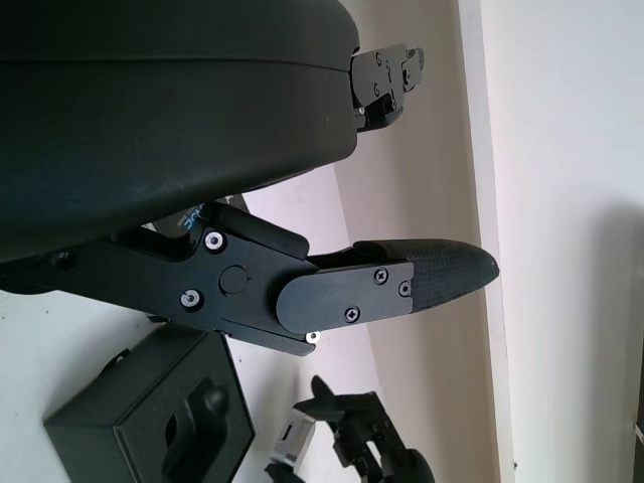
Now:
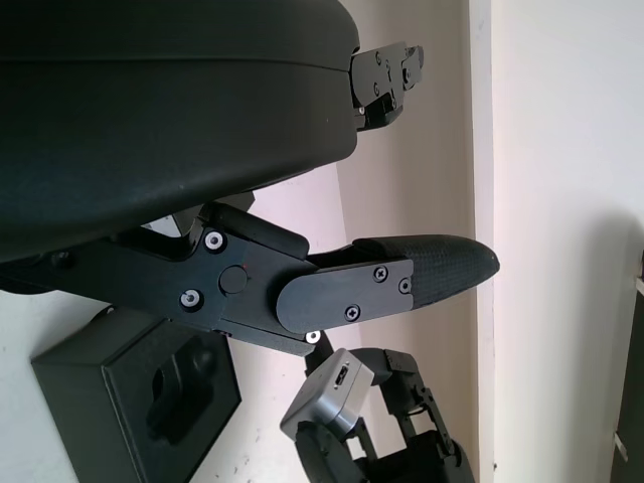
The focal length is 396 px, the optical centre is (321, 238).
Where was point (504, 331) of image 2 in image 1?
[515, 330]
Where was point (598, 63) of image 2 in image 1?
[591, 57]
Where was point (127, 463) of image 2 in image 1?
out of view
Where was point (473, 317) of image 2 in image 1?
[483, 318]
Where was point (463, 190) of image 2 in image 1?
[464, 193]
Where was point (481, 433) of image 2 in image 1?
[499, 433]
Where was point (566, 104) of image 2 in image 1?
[561, 99]
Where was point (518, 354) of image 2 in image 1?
[531, 352]
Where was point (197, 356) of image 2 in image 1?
[209, 396]
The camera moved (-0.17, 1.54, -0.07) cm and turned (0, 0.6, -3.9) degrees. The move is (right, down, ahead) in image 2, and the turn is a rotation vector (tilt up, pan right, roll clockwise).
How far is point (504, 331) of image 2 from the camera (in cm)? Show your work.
Same point in image 1: (515, 330)
Lens distortion: small
Corrected for the turn = (515, 330) rotated by (0, -0.6, 3.9) degrees = (503, 342)
Parallax in y = 342 − 331 = 11 px
Pixels from centre = 342 − 238 = 104 px
Depth = (focal length × move down − pixels from centre × move ahead) / parallax = (396 × 1.54 − 104 × (-0.07)) / 11 = (609.84 − (-7.28)) / 11 = 617.12 / 11 = 56.1 cm
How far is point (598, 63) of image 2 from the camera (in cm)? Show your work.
Same point in image 1: (591, 57)
Lens distortion: small
Corrected for the turn = (591, 57) rotated by (0, -0.6, 3.9) degrees = (597, 77)
Parallax in y = 77 − 63 = 14 px
Pixels from centre = 77 − 238 = -161 px
Depth = (focal length × move down − pixels from centre × move ahead) / parallax = (396 × 1.54 − (-161) × (-0.07)) / 14 = (609.84 − 11.27) / 14 = 598.57 / 14 = 42.8 cm
